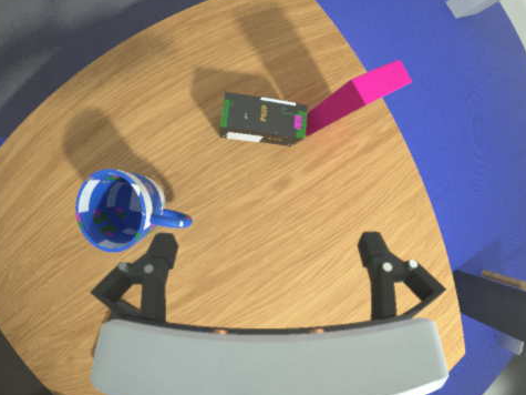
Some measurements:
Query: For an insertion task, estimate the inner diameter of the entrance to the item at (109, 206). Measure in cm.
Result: 7.0 centimeters
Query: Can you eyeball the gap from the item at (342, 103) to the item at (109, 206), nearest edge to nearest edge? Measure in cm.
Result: 17.8 centimeters
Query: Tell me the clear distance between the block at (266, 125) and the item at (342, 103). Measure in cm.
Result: 0.7 centimeters
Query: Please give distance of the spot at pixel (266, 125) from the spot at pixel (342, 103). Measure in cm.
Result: 8.6 centimeters
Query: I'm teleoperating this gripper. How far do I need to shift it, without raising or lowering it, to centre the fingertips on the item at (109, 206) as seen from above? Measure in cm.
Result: 13.2 centimeters
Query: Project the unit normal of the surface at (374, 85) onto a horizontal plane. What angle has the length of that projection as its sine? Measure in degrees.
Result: 0 deg
